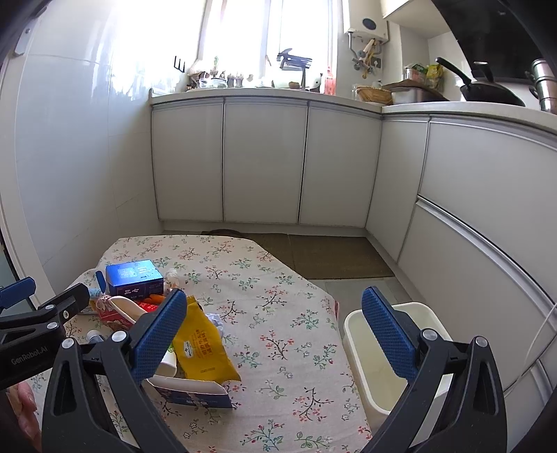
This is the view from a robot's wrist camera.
Estimate the distance from the camera to the white bin at <376, 371>. Use centimetres.
40.9
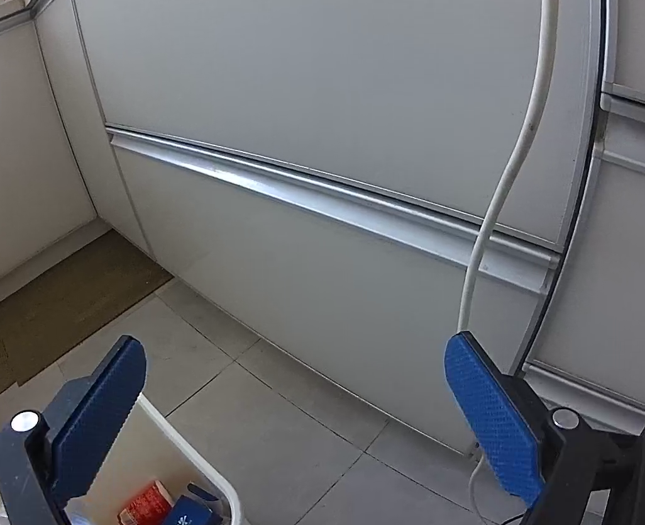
Estimate the distance from the camera to the spot at <383, 491>. Use centimetres.
48.5
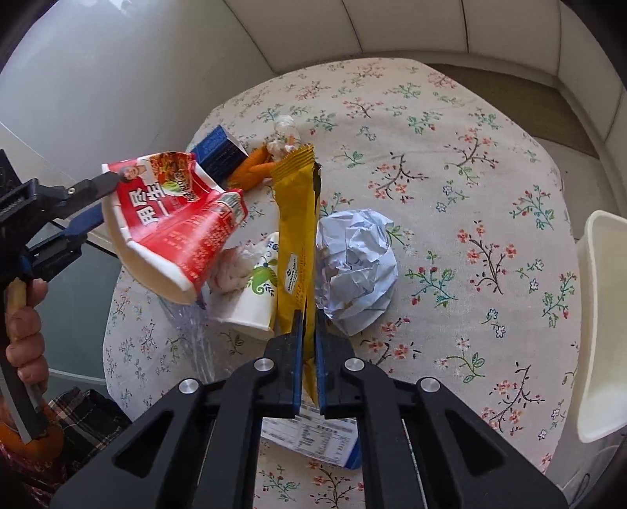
Estimate the distance from the camera to the crumpled paper at <356, 269>. Use centimetres.
13.2
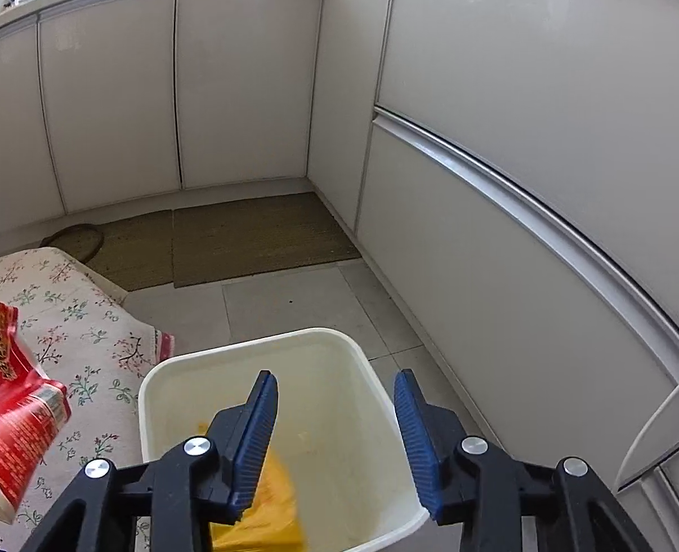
Estimate the distance from the camera to the spot at <100, 146>. Use centimetres.
77.3
